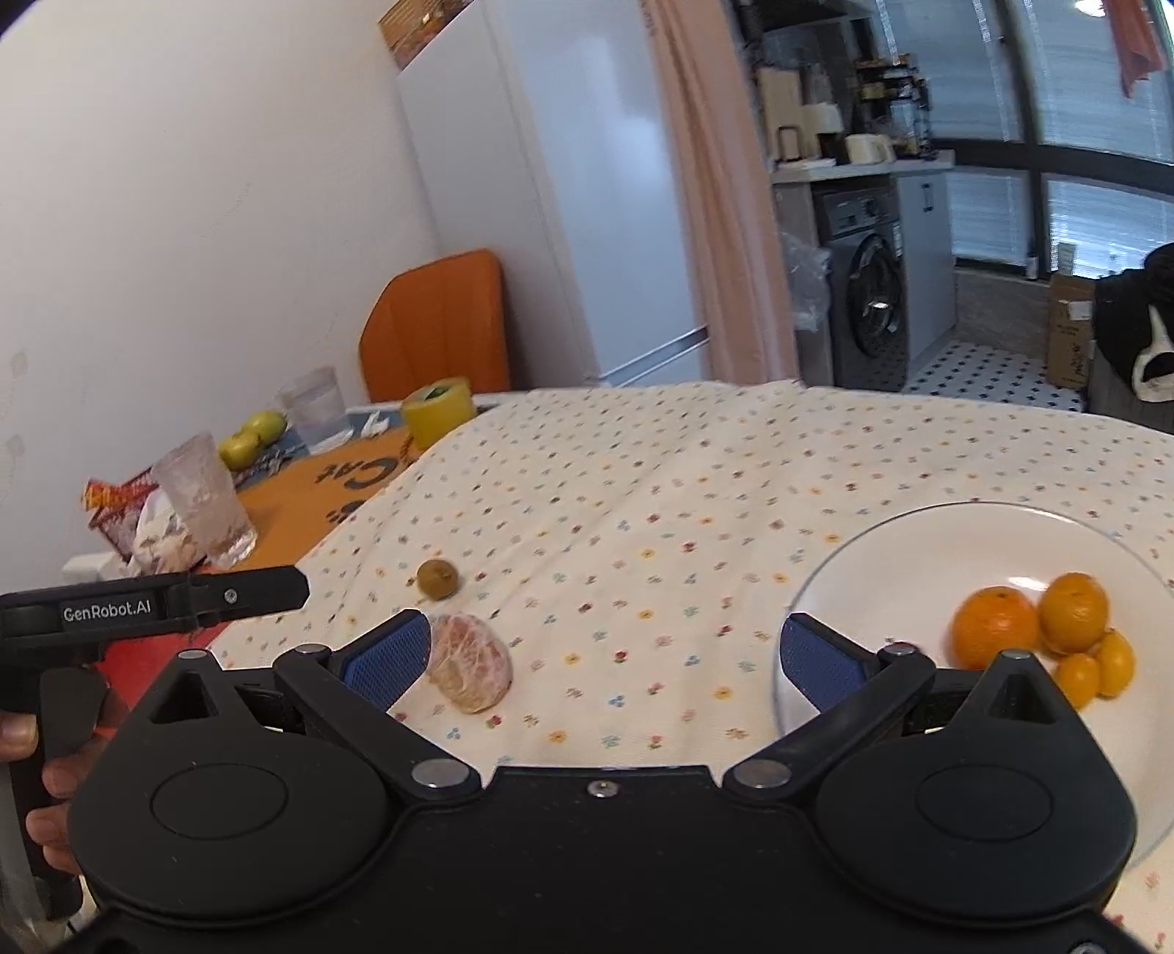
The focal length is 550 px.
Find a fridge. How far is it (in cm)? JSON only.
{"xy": [532, 104], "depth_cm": 79.4}
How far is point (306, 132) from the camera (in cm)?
97.9
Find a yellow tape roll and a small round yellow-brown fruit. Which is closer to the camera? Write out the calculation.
Yellow tape roll: pixel (438, 409), depth ≈ 55.1 cm
Small round yellow-brown fruit: pixel (438, 577), depth ≈ 33.3 cm
Compare the depths: 33.3 < 55.1
Answer: small round yellow-brown fruit
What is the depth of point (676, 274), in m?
1.110
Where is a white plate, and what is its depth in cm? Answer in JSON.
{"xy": [899, 581], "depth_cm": 23.1}
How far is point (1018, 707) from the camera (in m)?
0.066
